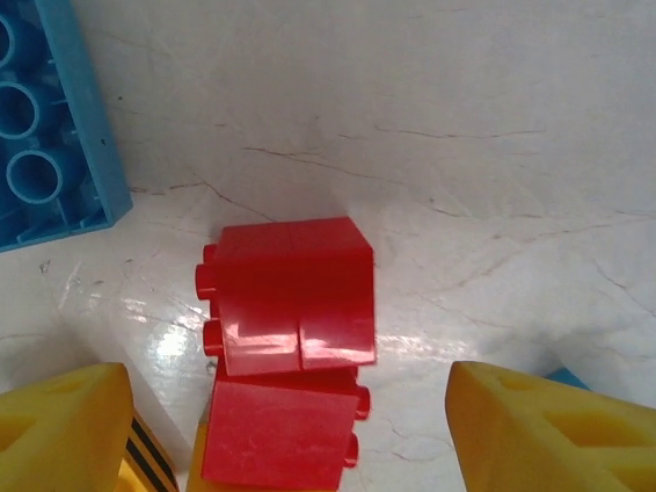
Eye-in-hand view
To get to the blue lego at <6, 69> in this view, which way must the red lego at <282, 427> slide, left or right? Left
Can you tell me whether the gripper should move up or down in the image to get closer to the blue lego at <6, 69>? Up
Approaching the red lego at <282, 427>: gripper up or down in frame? Down
